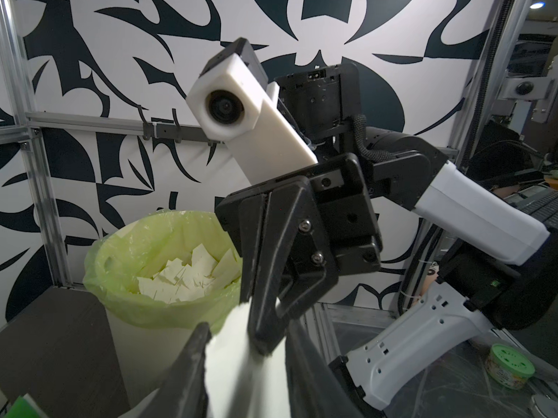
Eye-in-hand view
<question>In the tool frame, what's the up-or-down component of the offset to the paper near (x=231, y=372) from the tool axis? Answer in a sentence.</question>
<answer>I'd say 0.2 in down.</answer>
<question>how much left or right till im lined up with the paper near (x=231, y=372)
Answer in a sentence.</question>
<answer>My estimate is 0.2 in to the left.</answer>
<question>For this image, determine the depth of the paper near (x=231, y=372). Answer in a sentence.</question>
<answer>I'd say 3.5 in.</answer>
